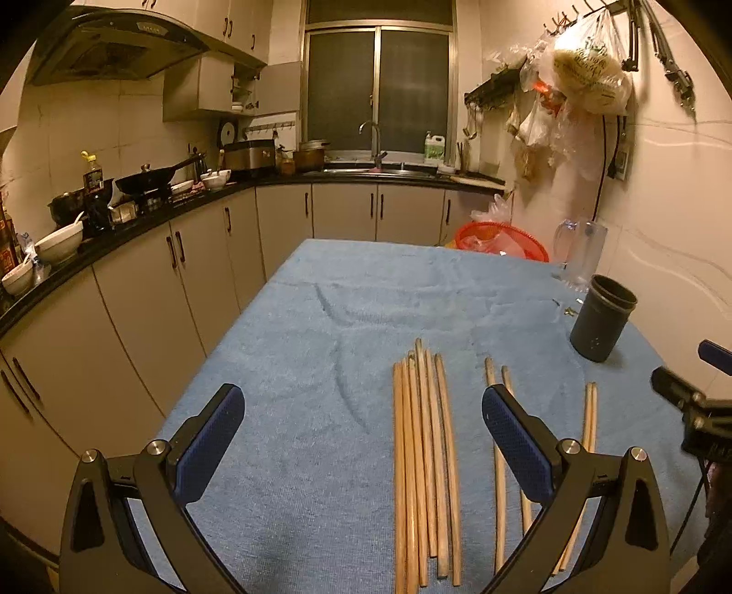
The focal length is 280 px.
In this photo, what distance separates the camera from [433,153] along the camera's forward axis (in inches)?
69.07

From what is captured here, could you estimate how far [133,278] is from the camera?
0.681 metres

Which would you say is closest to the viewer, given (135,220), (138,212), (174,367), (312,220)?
(135,220)

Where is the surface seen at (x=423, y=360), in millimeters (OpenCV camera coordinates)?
(63, 59, 290)

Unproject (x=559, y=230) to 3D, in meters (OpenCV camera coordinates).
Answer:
(0.412, -0.156, 0.474)

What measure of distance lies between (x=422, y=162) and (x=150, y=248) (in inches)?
69.82

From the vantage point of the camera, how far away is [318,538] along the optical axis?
0.136m

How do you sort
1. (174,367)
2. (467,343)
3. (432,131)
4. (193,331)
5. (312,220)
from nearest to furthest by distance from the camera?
(467,343) → (174,367) → (193,331) → (312,220) → (432,131)

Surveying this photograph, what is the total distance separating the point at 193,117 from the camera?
120.5 cm

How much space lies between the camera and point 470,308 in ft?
1.305

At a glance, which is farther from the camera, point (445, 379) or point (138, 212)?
point (138, 212)

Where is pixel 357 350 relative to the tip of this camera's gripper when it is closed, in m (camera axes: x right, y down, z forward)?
(-0.007, 0.016, 0.179)

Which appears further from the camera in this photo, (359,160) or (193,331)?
(359,160)

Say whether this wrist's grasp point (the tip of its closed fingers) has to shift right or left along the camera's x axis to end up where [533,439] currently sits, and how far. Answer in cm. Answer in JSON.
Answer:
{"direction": "right", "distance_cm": 5.1}

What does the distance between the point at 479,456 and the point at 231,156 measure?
174.3 cm

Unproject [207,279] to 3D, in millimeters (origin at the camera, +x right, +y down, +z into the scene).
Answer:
(-709, -113, 1130)

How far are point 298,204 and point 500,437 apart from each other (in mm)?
1601

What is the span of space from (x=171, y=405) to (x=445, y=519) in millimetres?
1128

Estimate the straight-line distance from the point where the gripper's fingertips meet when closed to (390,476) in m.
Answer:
0.110

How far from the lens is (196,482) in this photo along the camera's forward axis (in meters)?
0.060

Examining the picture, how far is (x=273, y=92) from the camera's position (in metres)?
1.561

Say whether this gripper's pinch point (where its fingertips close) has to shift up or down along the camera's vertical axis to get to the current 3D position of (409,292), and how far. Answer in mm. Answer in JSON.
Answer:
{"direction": "up", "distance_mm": 53}

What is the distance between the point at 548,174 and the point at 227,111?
1804mm

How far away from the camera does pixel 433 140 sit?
1707 millimetres

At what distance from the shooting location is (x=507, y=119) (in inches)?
44.03

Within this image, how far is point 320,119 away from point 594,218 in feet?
6.283

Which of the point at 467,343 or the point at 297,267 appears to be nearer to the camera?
the point at 467,343
